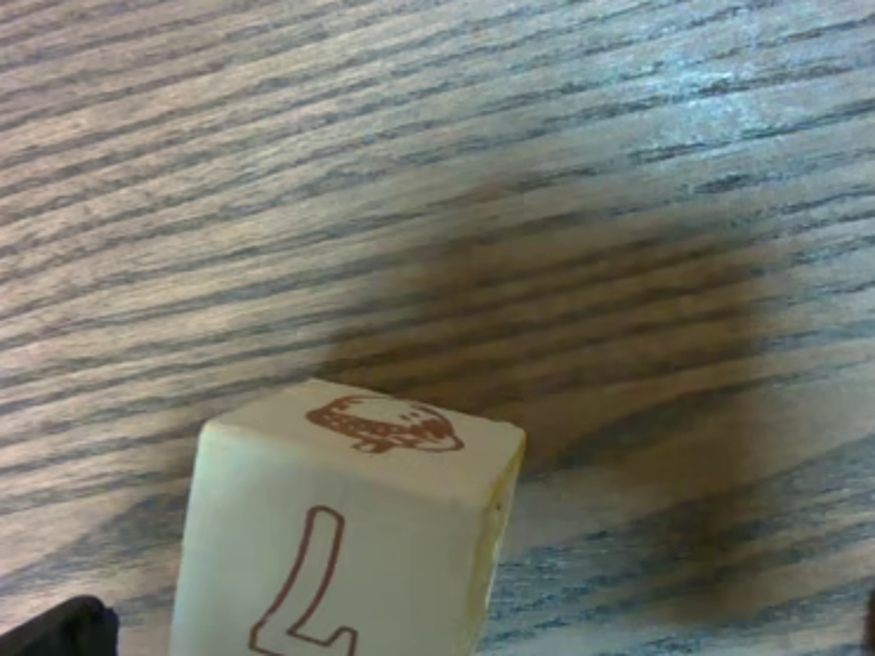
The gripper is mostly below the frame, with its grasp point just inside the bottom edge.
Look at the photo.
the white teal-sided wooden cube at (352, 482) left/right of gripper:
left
